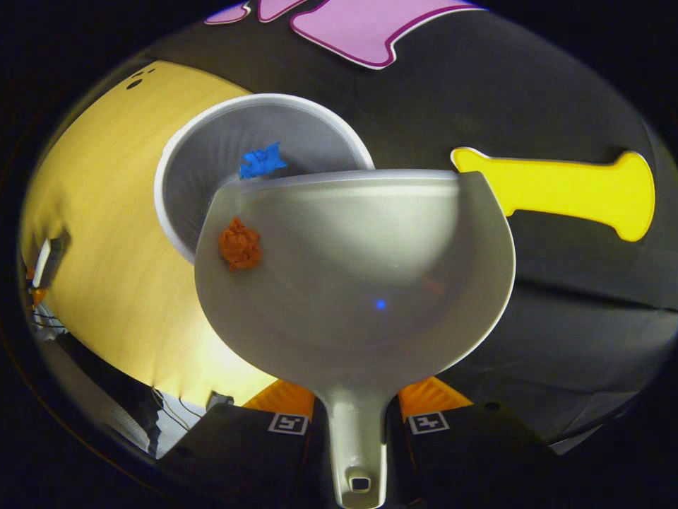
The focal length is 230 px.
* **the orange paper ball near (x=239, y=244) depth:** 15.2 centimetres.
* **extra depth of the spot at pixel (x=402, y=296) over the spot at pixel (x=433, y=403):** 8.1 centimetres.
* **depth diff the spot at pixel (x=408, y=93) - the spot at pixel (x=309, y=420):** 11.4 centimetres.
* **dist the white dustpan near (x=354, y=276) to the spot at pixel (x=195, y=375):** 45.0 centimetres.
* **greater camera distance (the white dustpan near (x=354, y=276), the spot at pixel (x=313, y=389)):** The white dustpan near (x=354, y=276).
* **the spot at pixel (x=195, y=375) behind the spot at pixel (x=436, y=158) (depth):** 9.5 centimetres.
